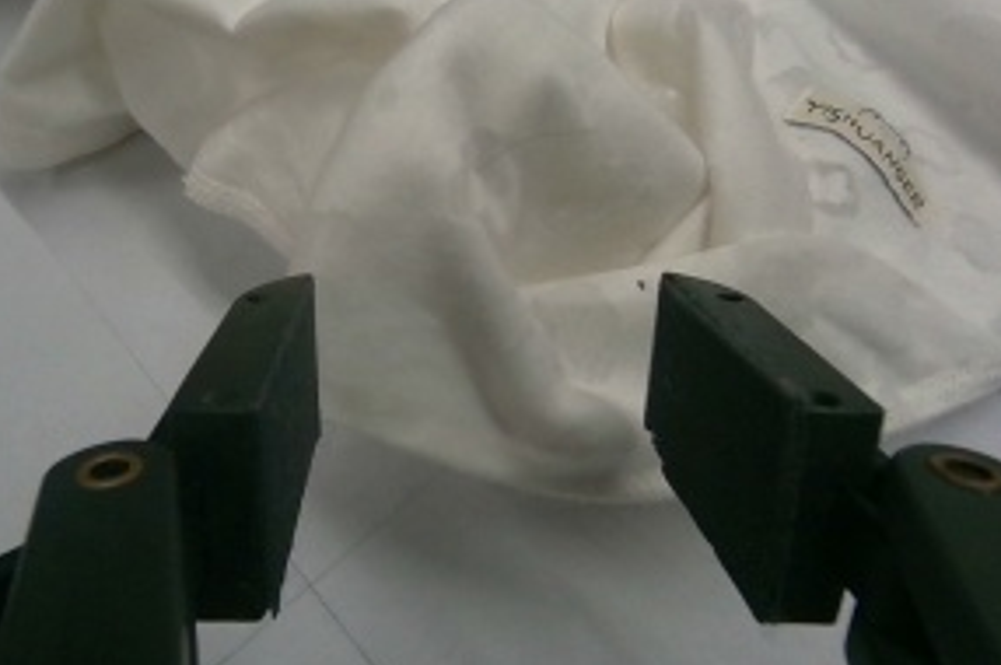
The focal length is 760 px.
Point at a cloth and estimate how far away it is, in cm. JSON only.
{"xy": [533, 89], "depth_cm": 12.3}
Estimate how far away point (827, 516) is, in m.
0.071
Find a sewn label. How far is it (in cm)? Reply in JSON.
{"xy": [831, 113], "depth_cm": 20.7}
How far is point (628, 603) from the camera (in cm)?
14.0
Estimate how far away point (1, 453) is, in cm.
16.4
